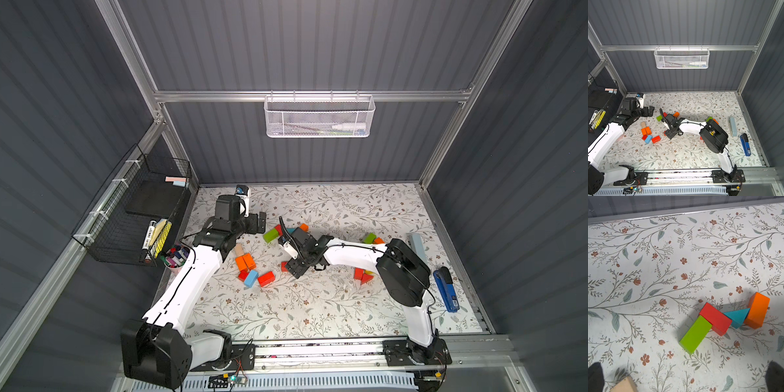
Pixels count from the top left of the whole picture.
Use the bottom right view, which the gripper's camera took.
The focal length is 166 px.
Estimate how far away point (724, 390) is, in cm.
28.6
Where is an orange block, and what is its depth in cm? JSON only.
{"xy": [757, 310], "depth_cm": 32.4}
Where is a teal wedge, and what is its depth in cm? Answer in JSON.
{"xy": [736, 316], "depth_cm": 31.6}
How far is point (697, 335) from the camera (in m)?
0.297
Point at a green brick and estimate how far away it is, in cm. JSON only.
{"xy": [695, 334], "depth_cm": 29.7}
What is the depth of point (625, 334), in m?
0.319
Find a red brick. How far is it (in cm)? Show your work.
Pixel: (715, 317)
Edge pixels: (701, 310), (727, 329)
Apparent size = sqrt((727 - 701)**2 + (329 - 310)**2) = 32 px
True size ~ 5.7 cm
Depth = focal length * true size / apparent size = 166 * 5.7 / 32 = 29.6 cm
